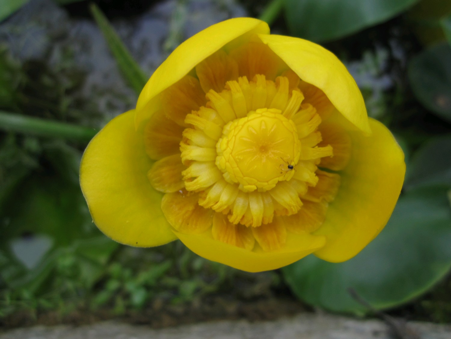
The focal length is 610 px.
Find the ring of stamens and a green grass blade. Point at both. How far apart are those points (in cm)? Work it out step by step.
Ring of stamens: at (253, 150), depth ≈ 9.6 cm
Green grass blade: at (120, 51), depth ≈ 11.4 cm
Difference across the image ≈ 3.1 cm
Depth difference = 11.4 - 9.6 = 1.8 cm
Distance = √(difference across the image² + depth difference²) = √(3.1² + 1.8²) = 3.6 cm
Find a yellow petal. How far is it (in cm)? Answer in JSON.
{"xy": [251, 256], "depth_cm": 8.7}
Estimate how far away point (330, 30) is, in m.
0.13
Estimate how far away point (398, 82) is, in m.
0.15
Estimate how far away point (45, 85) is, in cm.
14.0
